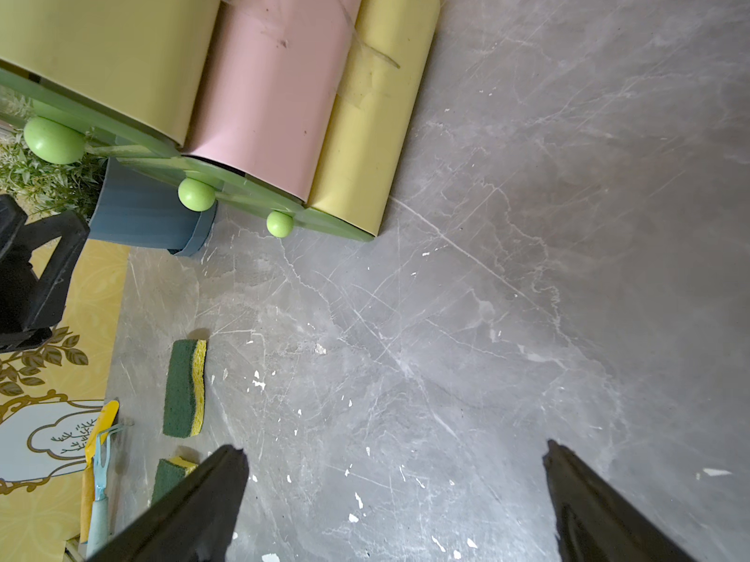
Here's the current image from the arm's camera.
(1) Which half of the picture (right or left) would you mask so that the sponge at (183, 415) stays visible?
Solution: right
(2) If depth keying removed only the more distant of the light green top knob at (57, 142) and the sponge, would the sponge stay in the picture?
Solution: no
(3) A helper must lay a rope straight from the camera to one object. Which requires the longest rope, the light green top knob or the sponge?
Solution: the sponge
